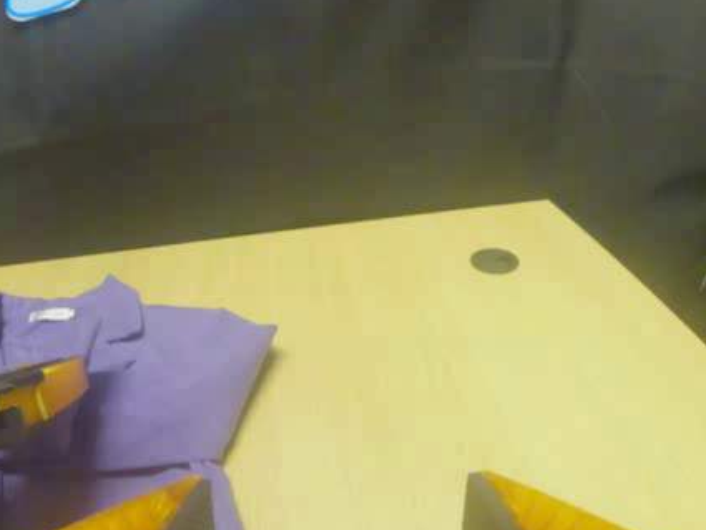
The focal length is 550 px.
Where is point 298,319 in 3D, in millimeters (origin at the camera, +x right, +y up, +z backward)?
(-51, -59, -496)

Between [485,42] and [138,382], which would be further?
[485,42]

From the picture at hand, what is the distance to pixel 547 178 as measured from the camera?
2.250 ft

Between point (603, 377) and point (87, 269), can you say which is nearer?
point (603, 377)

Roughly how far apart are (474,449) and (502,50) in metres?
0.510

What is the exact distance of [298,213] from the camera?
0.666 m

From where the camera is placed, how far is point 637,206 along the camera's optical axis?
644mm

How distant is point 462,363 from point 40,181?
1.827 feet

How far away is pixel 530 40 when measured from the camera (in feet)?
1.895

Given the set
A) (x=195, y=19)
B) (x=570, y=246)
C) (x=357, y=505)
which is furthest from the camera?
(x=570, y=246)

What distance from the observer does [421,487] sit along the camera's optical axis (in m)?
0.314

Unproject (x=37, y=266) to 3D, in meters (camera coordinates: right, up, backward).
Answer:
(-0.429, -0.004, -0.636)

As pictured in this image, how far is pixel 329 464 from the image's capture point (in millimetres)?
336

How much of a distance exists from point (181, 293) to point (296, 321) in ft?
0.486

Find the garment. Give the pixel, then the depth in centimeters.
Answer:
(178, 376), 40.4 centimeters

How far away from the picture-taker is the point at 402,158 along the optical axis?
64.5 cm

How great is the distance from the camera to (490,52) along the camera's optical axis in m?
0.583

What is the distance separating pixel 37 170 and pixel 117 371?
0.351 metres
